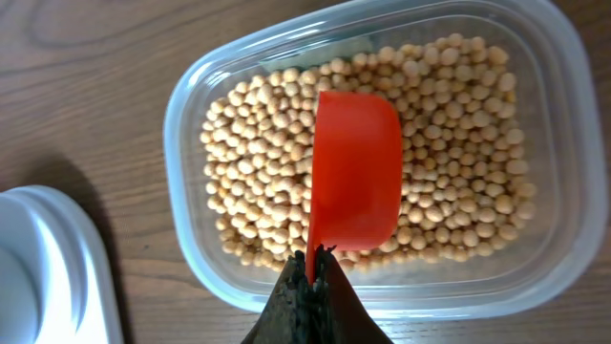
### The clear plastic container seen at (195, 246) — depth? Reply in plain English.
The clear plastic container seen at (195, 246) sits 14.2 cm from the camera.

